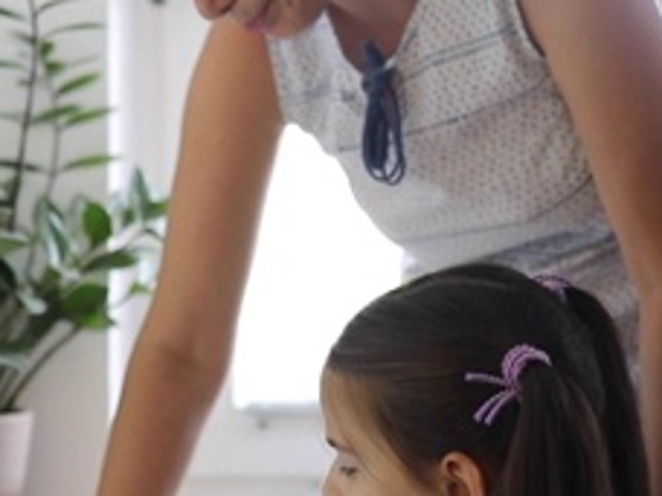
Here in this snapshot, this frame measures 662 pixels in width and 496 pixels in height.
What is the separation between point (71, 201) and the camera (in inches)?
67.5

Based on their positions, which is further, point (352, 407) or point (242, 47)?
point (242, 47)

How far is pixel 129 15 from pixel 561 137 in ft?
2.50

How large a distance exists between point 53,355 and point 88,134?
23 centimetres

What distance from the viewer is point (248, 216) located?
1355 millimetres

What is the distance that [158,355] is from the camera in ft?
4.39

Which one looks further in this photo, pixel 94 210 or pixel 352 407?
pixel 94 210

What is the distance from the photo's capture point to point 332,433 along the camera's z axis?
1.08 metres

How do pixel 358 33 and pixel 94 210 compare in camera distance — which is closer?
pixel 358 33

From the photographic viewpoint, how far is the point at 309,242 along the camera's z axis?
6.03 feet

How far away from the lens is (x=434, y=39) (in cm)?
119

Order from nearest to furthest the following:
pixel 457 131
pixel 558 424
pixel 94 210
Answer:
1. pixel 558 424
2. pixel 457 131
3. pixel 94 210

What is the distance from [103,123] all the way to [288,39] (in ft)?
1.68

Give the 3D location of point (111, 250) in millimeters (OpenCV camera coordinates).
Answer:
(-215, 3, 1672)

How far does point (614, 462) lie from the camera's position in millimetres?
1071

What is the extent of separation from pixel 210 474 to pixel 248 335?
0.16 meters

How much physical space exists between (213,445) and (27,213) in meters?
0.33

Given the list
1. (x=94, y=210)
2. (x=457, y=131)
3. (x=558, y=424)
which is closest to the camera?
(x=558, y=424)

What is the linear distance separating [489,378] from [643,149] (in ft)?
0.62

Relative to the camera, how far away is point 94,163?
1684 millimetres

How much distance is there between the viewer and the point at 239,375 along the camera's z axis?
1.83m

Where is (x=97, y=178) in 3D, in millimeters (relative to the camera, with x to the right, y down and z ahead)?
(-238, -71, 1731)

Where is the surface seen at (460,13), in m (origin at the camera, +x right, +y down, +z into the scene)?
(0.09, -0.16, 1.17)
